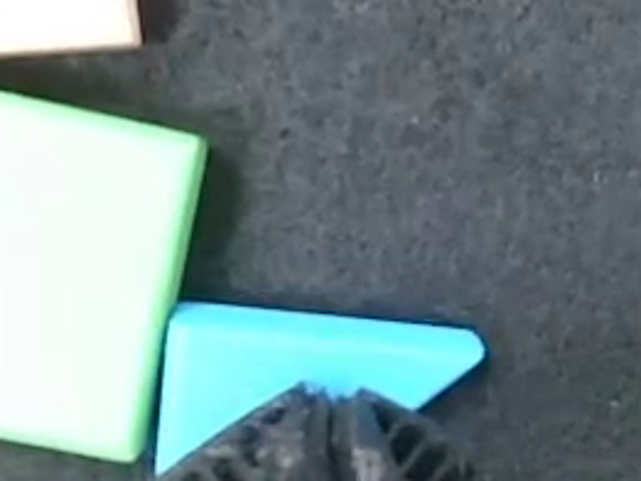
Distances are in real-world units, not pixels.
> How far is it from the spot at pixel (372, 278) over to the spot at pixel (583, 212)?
2.6 cm
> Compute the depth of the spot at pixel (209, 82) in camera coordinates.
13.0 cm
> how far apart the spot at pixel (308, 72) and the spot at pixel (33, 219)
3.4 cm
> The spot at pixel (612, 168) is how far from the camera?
12.8 cm
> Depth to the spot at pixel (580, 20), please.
12.7 cm
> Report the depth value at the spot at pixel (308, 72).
12.9 cm
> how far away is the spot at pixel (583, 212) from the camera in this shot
12.9 cm
